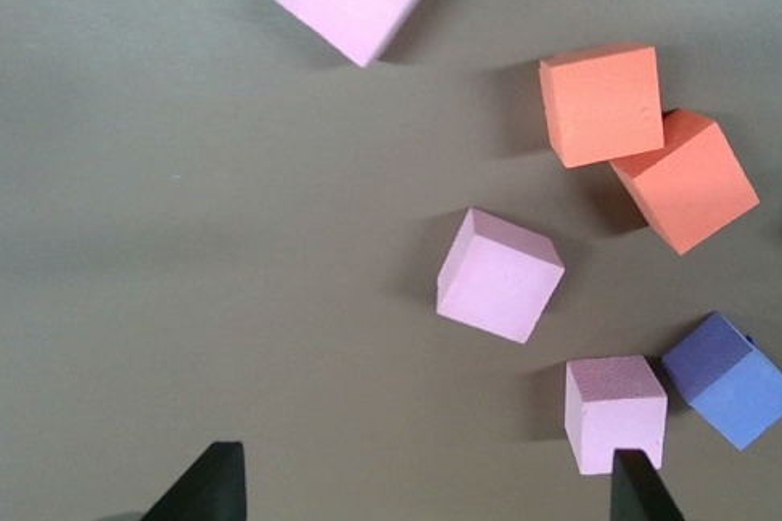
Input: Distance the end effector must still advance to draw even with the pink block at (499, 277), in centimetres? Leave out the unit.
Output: 23.6
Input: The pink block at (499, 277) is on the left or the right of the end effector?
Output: right
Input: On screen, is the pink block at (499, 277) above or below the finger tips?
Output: above
